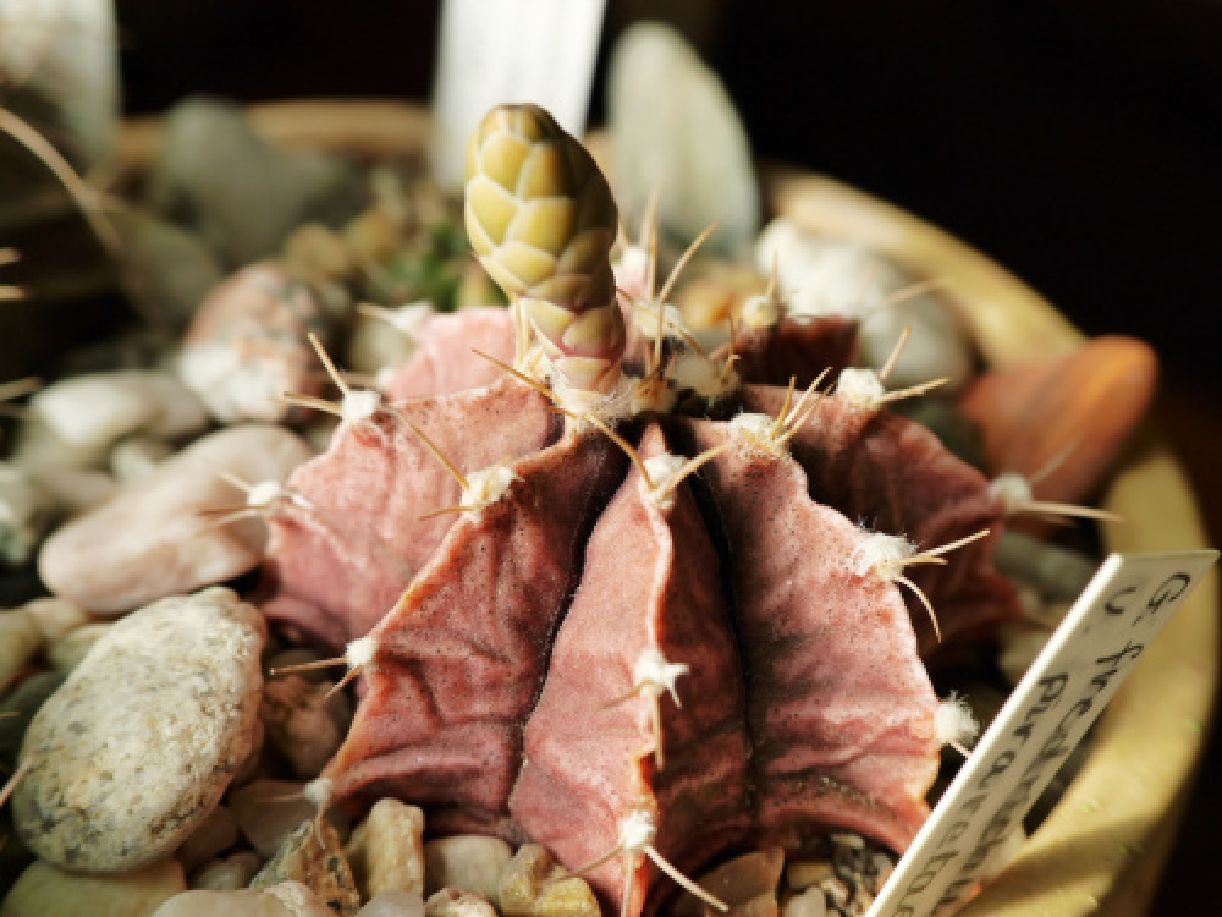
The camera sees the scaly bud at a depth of 99 millimeters.
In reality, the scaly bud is 8 millimeters wide.
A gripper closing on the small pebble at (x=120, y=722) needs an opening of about 13 millimeters.
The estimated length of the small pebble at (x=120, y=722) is 21 millimeters.
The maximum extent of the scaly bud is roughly 17 millimeters.
